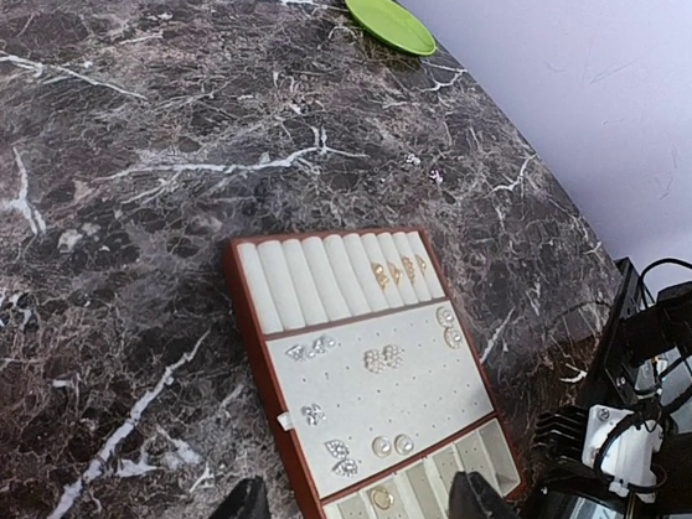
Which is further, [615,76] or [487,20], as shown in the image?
[487,20]

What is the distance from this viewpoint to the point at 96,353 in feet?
0.624

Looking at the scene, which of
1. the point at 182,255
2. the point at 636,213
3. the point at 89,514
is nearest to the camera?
the point at 89,514

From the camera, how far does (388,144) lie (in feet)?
1.315

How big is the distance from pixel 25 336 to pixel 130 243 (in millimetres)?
83

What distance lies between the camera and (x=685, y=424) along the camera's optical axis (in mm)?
483

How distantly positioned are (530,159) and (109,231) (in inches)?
21.64

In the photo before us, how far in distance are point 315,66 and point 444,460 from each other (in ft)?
1.237

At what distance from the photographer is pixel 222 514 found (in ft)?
0.232

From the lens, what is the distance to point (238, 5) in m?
0.403

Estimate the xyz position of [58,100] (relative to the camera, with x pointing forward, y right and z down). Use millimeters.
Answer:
(242, -205, -114)

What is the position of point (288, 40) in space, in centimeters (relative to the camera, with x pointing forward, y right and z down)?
(41.0, -6.2, -23.3)

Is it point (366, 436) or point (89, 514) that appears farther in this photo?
point (366, 436)

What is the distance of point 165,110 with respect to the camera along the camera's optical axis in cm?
28.7

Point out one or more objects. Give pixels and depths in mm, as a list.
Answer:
- tray (248, 342): 229 mm

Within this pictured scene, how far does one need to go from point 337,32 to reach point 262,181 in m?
0.283

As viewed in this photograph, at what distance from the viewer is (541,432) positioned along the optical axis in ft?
0.720

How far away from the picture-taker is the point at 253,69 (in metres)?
0.358
